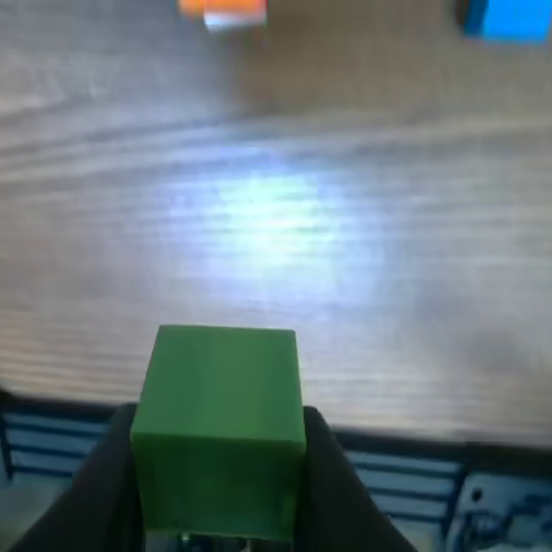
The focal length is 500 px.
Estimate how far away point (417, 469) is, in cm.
32.2
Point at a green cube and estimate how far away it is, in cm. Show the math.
Location: (216, 430)
Edges: (132, 428), (304, 436)
Size in the image = √((304 - 132)² + (436 - 428)²) = 172 px
Physical size ≈ 2.6 cm
Depth = focal length × physical size / size in the image = 500 × 2.6 / 172 = 7.6 cm
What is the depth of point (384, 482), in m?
0.329
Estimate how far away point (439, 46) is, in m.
0.238
